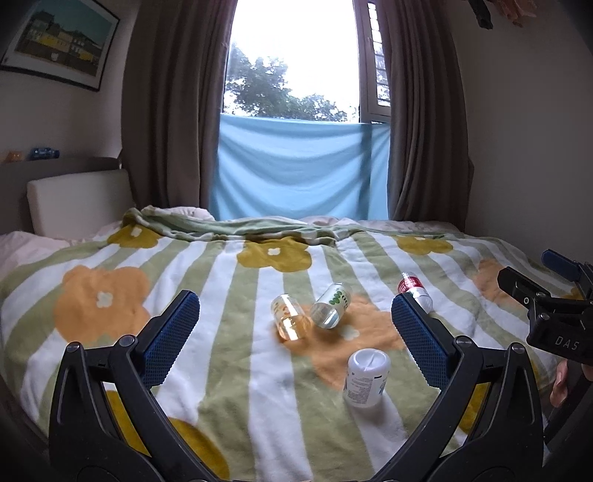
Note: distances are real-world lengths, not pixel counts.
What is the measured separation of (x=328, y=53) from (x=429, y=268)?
4.457ft

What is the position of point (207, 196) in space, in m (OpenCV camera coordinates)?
(-0.479, -0.170, 1.145)

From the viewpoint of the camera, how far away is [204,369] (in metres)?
0.29

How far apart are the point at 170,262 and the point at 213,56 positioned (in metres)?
1.03

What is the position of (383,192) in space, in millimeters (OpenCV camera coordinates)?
(528, -216, 1325)

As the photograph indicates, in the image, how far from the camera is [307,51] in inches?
44.14

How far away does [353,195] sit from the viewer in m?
1.34

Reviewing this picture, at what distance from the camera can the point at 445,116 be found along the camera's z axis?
1070 mm

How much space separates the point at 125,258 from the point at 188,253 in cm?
21.2

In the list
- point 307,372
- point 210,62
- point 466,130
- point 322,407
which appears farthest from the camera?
point 466,130

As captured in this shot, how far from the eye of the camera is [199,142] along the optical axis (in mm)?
1016

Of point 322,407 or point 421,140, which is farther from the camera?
point 421,140

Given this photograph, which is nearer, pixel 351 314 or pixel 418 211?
pixel 351 314

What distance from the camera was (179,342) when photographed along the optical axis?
8.5 centimetres

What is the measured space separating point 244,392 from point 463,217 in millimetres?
1492

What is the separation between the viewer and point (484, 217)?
1.01 meters

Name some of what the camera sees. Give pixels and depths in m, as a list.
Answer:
- white plastic cup [366, 379]: 0.230 m
- striped blanket [230, 356]: 0.326 m

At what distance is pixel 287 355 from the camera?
34.0 cm
